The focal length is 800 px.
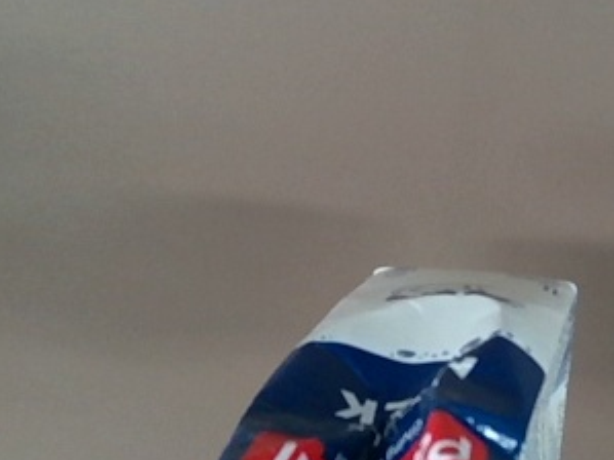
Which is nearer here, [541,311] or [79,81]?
[541,311]

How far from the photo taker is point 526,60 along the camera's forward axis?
40.0 centimetres

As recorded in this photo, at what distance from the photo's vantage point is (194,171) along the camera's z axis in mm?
464

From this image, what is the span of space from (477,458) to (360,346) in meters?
0.044

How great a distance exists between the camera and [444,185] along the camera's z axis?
16.98 inches

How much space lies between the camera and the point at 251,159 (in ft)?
1.487

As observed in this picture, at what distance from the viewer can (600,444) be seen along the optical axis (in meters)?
0.460

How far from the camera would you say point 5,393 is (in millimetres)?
547

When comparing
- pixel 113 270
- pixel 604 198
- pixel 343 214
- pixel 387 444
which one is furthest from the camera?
pixel 113 270

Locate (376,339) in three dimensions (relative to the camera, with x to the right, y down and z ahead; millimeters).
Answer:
(15, 23, 166)

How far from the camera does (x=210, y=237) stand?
47.5 cm

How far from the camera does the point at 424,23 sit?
0.407 meters

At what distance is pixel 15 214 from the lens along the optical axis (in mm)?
500

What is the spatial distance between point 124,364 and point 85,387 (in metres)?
0.034

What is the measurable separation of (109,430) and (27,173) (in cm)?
17.4

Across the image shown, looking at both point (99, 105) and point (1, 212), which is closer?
point (99, 105)

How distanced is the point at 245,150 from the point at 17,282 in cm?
17.4

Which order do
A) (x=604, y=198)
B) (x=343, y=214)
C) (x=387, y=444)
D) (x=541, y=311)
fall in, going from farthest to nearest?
(x=343, y=214) → (x=604, y=198) → (x=541, y=311) → (x=387, y=444)

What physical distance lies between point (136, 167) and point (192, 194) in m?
0.034

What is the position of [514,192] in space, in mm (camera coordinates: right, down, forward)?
(113, -21, 423)

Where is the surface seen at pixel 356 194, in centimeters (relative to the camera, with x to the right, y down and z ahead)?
(2.8, -2.0, 44.5)

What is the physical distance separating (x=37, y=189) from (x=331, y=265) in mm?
177

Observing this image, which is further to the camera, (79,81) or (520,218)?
(79,81)
